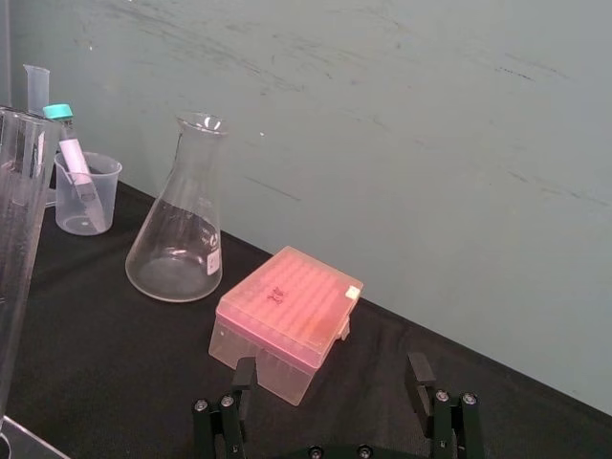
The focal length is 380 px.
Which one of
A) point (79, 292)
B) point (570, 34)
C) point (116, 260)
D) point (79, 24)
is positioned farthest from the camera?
point (79, 24)

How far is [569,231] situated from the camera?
22.27 inches

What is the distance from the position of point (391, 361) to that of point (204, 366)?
174 millimetres

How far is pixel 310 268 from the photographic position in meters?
0.34

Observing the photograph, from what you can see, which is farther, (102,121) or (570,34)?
(102,121)

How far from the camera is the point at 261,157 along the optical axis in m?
0.70

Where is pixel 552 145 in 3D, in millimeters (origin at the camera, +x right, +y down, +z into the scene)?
(350, -130, 538)

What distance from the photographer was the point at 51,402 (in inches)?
8.77

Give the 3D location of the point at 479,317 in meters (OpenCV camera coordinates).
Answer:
(0.297, 0.144, 0.656)

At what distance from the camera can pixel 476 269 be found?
0.63 meters

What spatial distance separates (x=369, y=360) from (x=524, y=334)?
432 mm

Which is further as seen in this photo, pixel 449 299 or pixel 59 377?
pixel 449 299

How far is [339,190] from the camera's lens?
26.20 inches

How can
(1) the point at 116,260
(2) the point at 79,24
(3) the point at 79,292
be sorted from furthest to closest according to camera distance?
(2) the point at 79,24
(1) the point at 116,260
(3) the point at 79,292

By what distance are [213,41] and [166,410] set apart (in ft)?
2.03

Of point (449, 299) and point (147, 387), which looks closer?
point (147, 387)

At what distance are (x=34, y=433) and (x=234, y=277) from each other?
205mm

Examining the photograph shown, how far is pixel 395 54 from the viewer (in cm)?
56.7

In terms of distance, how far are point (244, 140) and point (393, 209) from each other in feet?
0.98

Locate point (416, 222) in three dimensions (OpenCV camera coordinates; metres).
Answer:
(0.181, -0.023, 0.638)

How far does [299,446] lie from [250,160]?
546mm

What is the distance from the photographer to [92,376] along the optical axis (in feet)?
0.80

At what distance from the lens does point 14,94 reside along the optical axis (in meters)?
0.85
